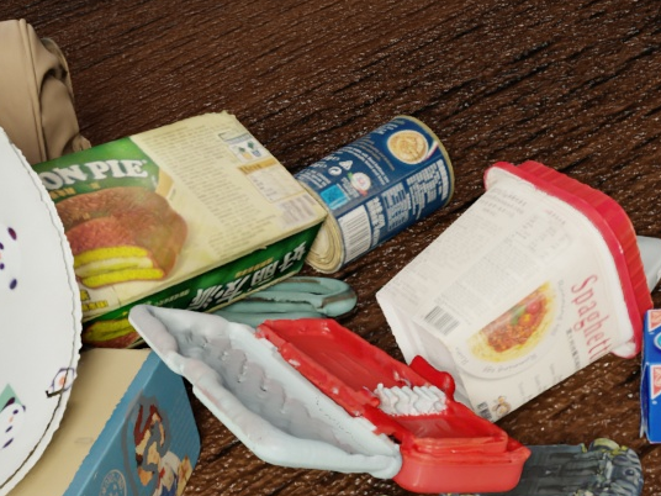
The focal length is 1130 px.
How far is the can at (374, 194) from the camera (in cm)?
81.9
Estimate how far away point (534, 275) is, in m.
0.602
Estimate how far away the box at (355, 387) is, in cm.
60.0
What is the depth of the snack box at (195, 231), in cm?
71.9
